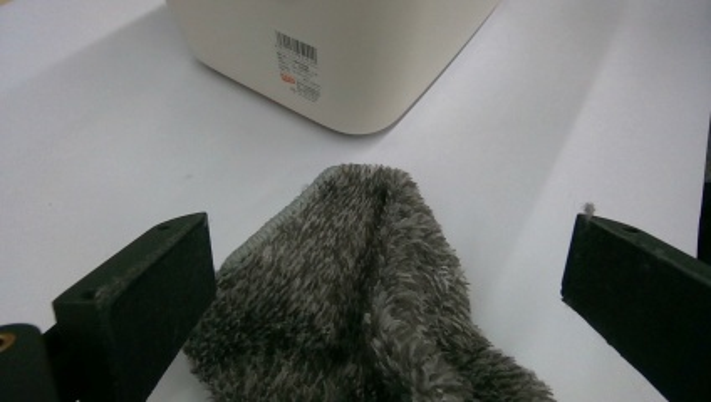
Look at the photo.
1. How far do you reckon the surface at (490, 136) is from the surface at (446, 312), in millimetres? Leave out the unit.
138
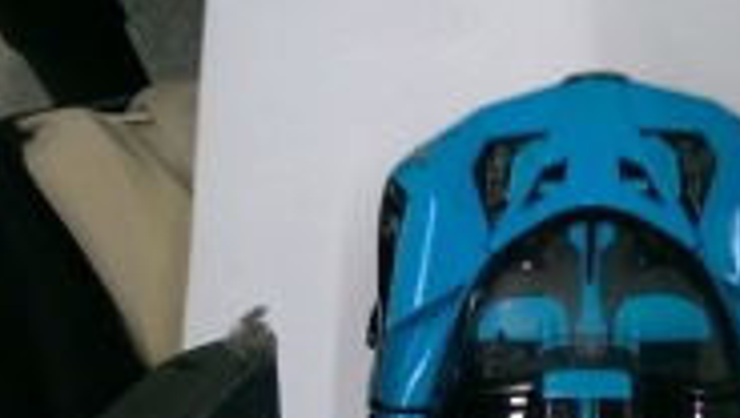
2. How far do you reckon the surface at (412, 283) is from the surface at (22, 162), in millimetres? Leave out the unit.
224
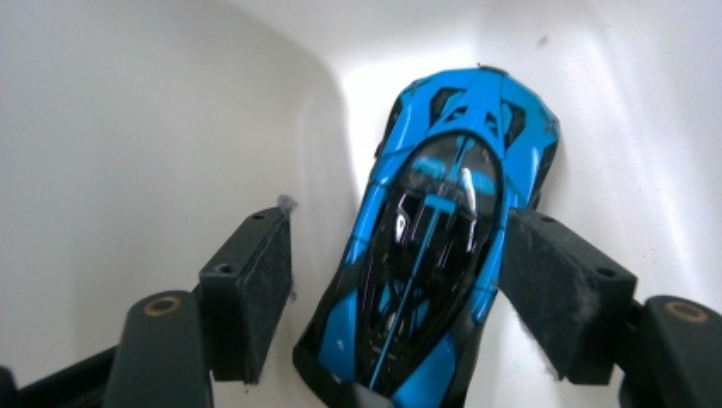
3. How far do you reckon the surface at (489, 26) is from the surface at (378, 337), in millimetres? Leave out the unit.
150
